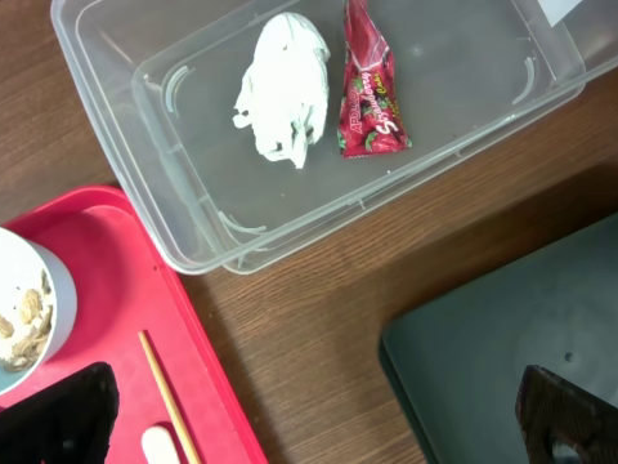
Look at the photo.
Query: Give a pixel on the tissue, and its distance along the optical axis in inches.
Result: <283, 88>, 12 inches
